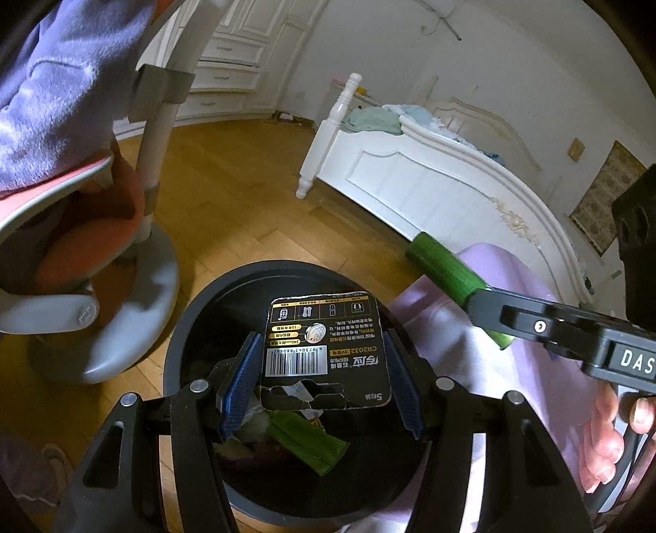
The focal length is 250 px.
**Looking at this photo, what's the depth of the surface at column 384, row 178 in inches? Reply in plain English.**
41.5 in, roughly.

**Find a white bed and give the pixel. Answer "not visible" if you can't see it.**
column 430, row 185

